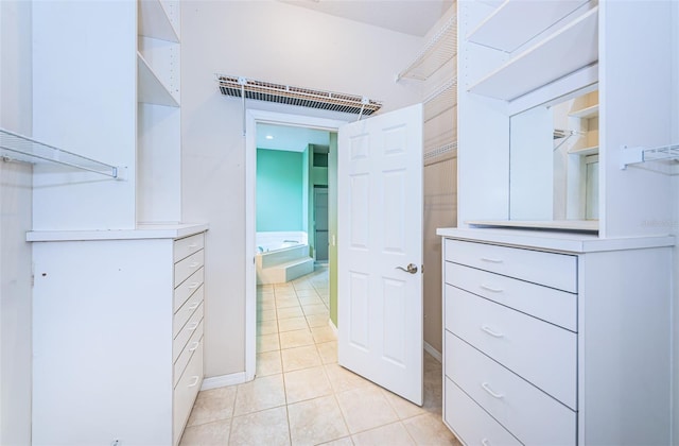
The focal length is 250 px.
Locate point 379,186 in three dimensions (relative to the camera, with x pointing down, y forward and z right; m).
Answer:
(-0.26, 1.82, 0.29)

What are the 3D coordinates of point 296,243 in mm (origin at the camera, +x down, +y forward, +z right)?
(482, 5926, -1001)

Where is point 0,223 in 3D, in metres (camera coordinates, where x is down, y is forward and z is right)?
(0.00, 0.91, -1.22)

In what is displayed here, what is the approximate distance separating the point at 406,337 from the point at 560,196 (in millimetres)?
1188

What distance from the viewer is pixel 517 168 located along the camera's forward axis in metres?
1.46

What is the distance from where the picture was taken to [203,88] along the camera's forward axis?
183 cm

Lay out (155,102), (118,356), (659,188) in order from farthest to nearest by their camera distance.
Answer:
(155,102)
(118,356)
(659,188)

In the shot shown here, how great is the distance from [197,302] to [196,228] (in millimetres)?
501

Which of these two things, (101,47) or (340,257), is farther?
(340,257)

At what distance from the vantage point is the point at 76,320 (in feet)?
3.50

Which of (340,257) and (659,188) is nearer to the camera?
(659,188)

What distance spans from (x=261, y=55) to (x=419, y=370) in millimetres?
2512

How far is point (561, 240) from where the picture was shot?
812 mm

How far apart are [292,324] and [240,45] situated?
8.84 ft

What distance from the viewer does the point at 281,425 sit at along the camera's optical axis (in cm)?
152

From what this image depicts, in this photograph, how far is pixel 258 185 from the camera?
6.28m

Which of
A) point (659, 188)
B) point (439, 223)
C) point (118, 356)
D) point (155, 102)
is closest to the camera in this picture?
point (659, 188)

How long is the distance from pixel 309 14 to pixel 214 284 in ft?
7.37

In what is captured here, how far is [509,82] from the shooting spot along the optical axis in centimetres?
131

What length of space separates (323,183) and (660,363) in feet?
18.3

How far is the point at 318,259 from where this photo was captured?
6148 mm

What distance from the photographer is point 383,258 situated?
1.81 metres

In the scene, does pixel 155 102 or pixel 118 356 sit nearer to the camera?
pixel 118 356
